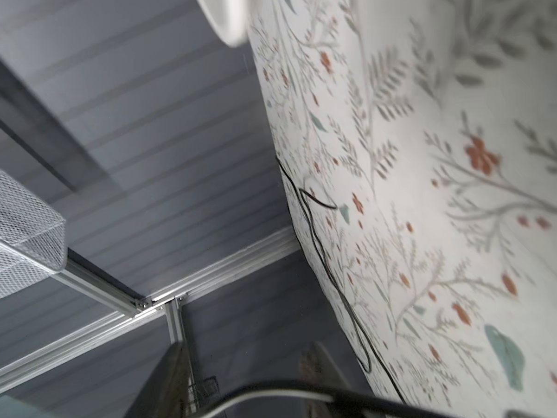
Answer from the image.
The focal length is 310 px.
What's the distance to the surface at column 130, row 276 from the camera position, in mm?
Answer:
715mm.
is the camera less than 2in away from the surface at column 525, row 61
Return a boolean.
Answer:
False
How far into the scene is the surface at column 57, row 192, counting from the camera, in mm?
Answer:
461mm.
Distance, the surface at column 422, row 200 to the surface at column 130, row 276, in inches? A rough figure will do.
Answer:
28in.
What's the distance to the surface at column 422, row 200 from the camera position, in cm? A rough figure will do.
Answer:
16cm.
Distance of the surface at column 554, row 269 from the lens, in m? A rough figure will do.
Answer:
0.11m.
